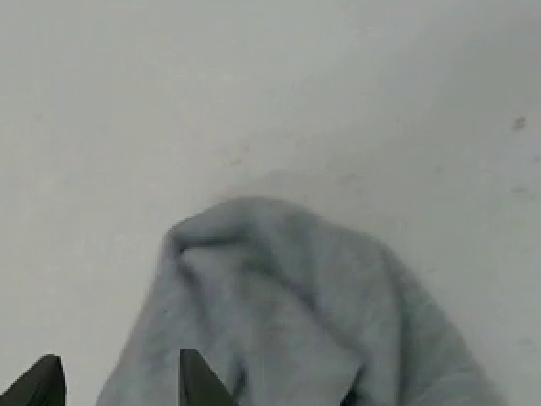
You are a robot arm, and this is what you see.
Input: What depth would a depth sensor at the camera report for the spot at pixel <239, 0>? Answer in millimetres. Roughly is fine. Digits only.
Output: 308
Input: Range to the spot at pixel <285, 135>? Answer in millimetres. Roughly is fine. Digits only.
Output: 281
Input: Estimate the distance from the camera to the spot at pixel <203, 154>. Answer in millimetres. Roughly is fine. Digits only.
Output: 303
Input: In this picture, how far from the camera is the spot at pixel <448, 244>? Answer in millimetres. Roughly is fine. Digits only.
Output: 237
Input: Calculate the distance from the spot at pixel <293, 399> to the spot at pixel <528, 48>. Answer in millimetres. Roughly is fine. Digits only.
Output: 122
Input: So how far away from us is the spot at pixel <528, 48> in this picture? Answer in millimetres. Roughly is fine. Digits only.
Output: 236
Input: what's the real distance the spot at pixel <285, 135> to the spot at pixel <306, 246>
Answer in millimetres. Roughly is fine. Digits only.
Output: 54
Input: At what distance from the camera does the spot at pixel <306, 246> appear? Answer in millimetres. Roughly is fine. Digits only.
Output: 243
